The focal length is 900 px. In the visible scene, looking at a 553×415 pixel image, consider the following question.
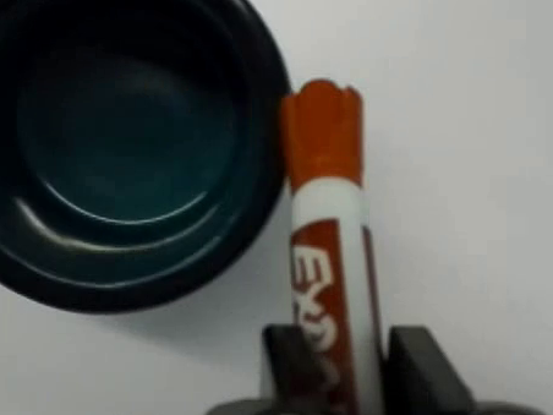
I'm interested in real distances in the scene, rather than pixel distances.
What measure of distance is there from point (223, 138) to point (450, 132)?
0.114 meters

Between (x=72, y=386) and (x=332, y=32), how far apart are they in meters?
0.167

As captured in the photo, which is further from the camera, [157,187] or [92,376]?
[92,376]

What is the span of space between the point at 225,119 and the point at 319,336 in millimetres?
103

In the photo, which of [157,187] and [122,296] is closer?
[122,296]

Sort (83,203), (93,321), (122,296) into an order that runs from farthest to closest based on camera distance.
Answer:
(93,321), (83,203), (122,296)

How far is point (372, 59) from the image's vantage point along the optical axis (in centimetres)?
33.8

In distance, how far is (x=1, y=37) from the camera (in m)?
0.229

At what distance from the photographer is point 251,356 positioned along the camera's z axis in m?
0.350

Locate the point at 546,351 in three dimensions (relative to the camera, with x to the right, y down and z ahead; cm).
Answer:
(10.4, 5.7, 35.9)

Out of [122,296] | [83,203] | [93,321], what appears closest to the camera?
[122,296]

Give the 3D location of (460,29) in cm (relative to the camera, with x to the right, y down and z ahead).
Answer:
(6.5, -6.3, 34.0)

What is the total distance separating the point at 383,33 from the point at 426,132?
3.9cm

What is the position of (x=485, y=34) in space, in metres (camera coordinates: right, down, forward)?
(0.074, -0.061, 0.340)

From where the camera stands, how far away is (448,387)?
0.143 m

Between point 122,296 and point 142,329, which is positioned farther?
point 142,329

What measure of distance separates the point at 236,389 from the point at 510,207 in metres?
0.125

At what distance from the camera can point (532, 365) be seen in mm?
360

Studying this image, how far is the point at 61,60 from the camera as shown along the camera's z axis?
0.256 meters

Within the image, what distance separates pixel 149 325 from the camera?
345mm

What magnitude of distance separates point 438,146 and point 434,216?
26mm

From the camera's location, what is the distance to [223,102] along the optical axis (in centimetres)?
25.9

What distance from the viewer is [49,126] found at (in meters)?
0.259
